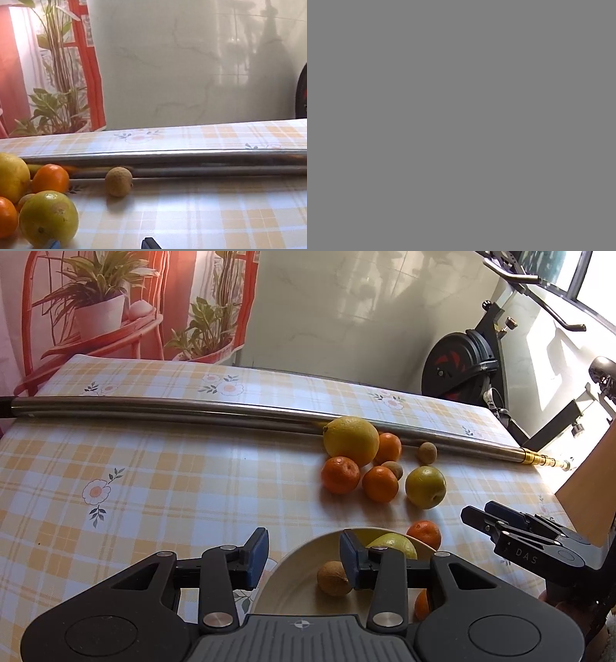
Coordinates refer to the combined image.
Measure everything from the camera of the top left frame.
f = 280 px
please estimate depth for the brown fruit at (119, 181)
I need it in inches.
9.7 inches
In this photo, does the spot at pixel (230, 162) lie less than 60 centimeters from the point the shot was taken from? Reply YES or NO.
YES
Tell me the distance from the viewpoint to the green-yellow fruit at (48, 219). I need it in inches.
6.9 inches
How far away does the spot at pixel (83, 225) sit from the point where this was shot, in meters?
0.218 meters
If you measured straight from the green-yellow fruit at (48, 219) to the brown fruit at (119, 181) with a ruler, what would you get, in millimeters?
84 millimeters
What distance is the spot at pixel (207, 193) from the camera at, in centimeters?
25.0 centimeters
